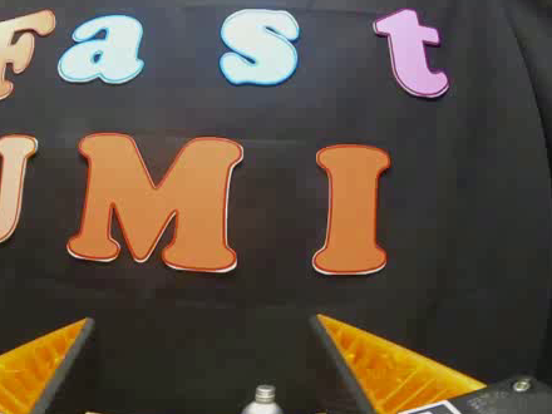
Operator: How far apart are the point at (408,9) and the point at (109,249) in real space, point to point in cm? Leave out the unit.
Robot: 108.9
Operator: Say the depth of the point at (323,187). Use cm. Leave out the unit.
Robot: 88.6
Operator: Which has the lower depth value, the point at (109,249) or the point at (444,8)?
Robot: point at (109,249)
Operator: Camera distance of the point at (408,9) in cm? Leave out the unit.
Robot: 103.3
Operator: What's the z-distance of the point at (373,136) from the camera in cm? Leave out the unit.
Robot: 91.9
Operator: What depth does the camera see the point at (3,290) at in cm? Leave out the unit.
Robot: 83.0
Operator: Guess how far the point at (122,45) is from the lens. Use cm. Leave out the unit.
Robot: 94.0
